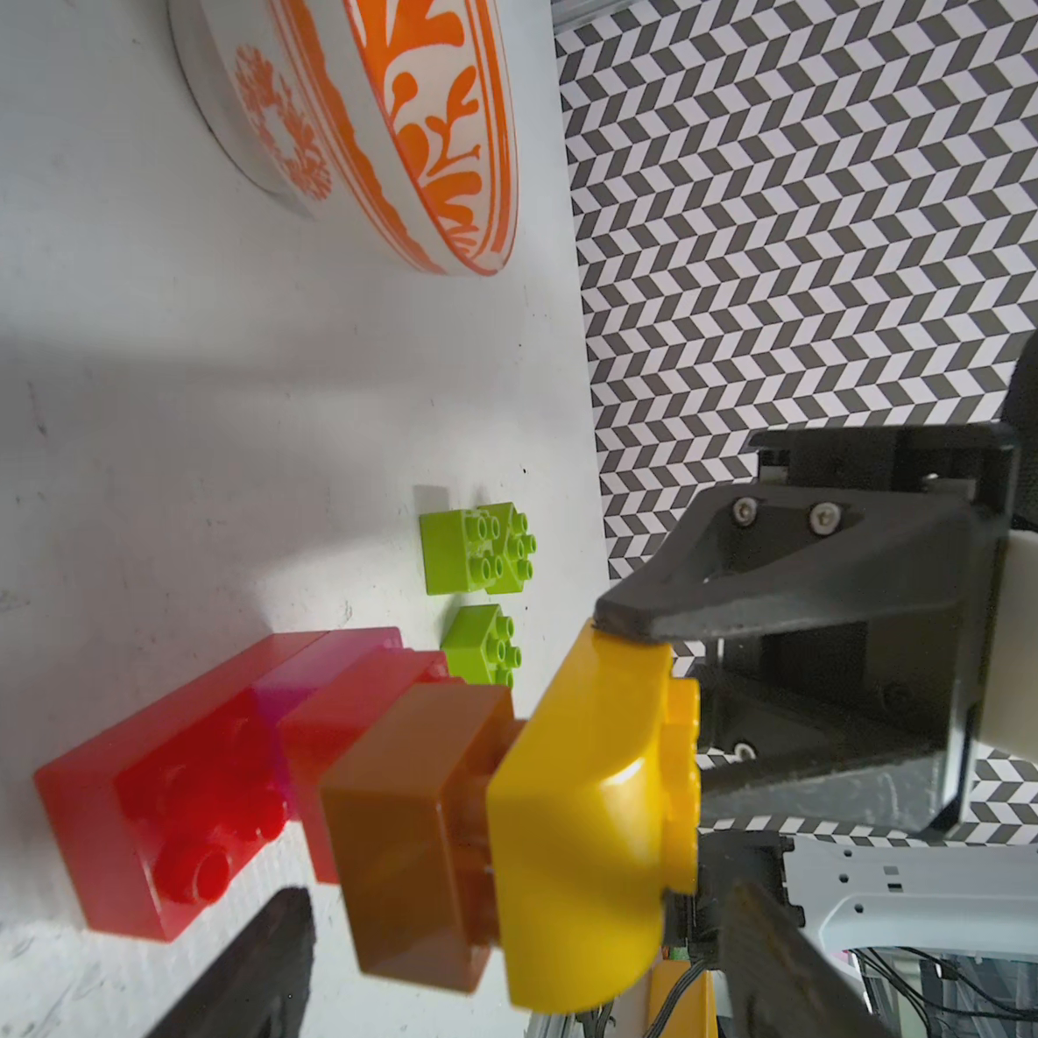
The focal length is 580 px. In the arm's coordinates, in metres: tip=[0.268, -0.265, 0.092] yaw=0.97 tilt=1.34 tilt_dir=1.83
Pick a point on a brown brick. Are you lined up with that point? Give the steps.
Brown brick: pixel (407, 856)
Going straight down, the gripper lands at: (492, 899)
Error right in the image ≈ -0.020 m
Error up in the image ≈ 0.007 m
Image right, in the arm's axes = (cos(yaw), sin(yaw)) = (cos(0.97), sin(0.97)) = (0.565, 0.825)
Image up, in the arm's axes = (-sin(yaw), cos(yaw)) = (-0.825, 0.565)
Move = error right × image right + error up × image up = -0.020 × (0.565, 0.825) + 0.007 × (-0.825, 0.565) = (-0.017, -0.013) m
New position = tip + move = (0.268, -0.265) + (-0.017, -0.013) = (0.251, -0.278) m
Distance to move = √((-0.017)² + (-0.013)²) = 0.021 m
Lined up (within 0.02 m)? 0.021 ≥ 0.02, so no
